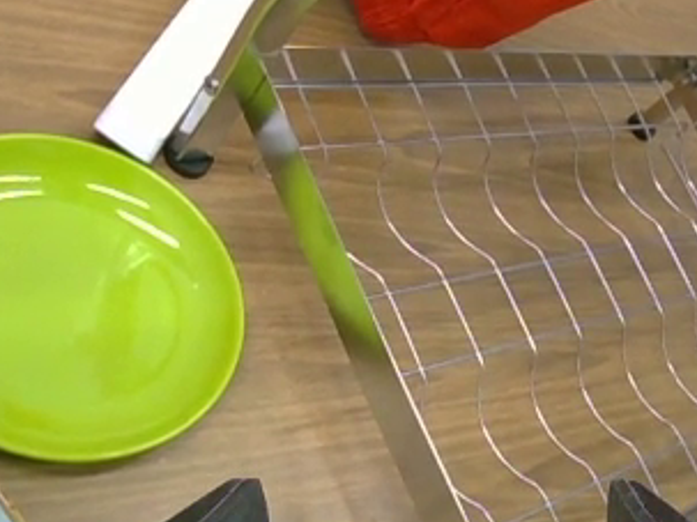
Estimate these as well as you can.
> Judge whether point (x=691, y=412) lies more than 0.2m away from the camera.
Yes.
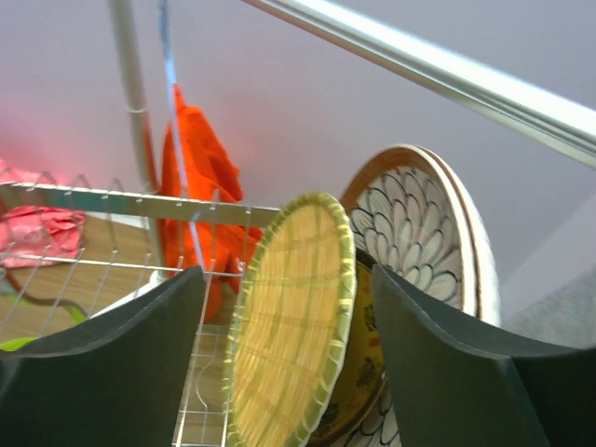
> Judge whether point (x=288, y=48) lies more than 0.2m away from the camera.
Yes.
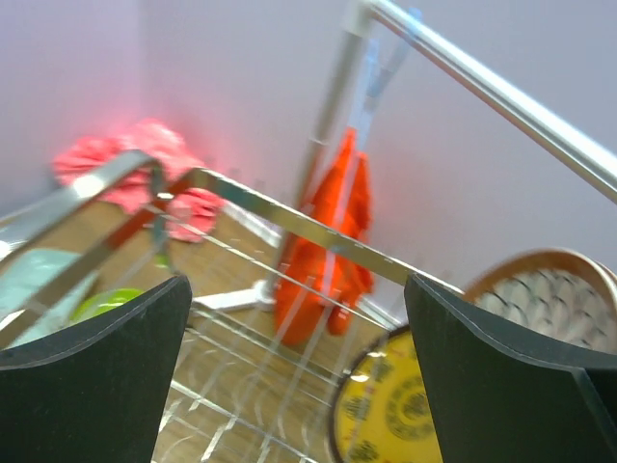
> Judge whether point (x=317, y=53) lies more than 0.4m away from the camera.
Yes.
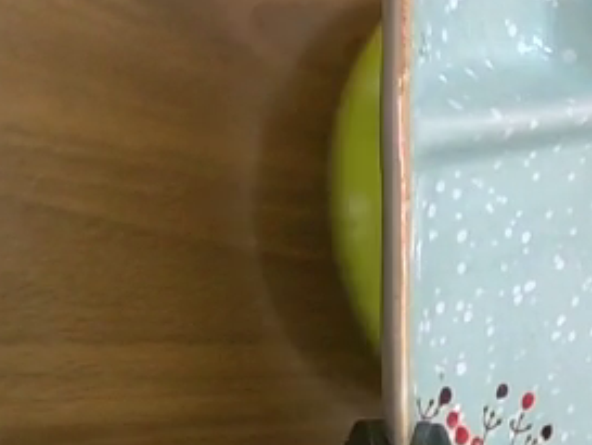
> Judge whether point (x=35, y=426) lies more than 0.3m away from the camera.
No.
